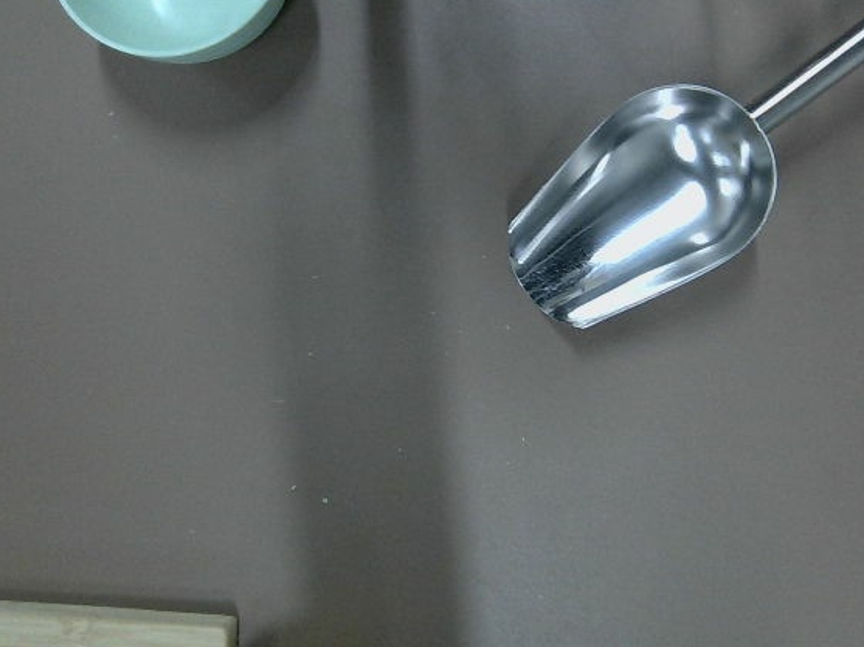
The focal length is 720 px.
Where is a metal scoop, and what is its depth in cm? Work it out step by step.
Pixel: (666, 190)
Endpoints: (658, 88), (771, 201)
Size in pixels = √((771 − 658)² + (201 − 88)²) = 160 px
Real size ≈ 8.3 cm
Depth = focal length × real size ÷ size in pixels = 720 × 8.3 ÷ 160 = 37.4 cm
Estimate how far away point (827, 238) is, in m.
0.40
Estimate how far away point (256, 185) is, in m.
0.42
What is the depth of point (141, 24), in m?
0.41
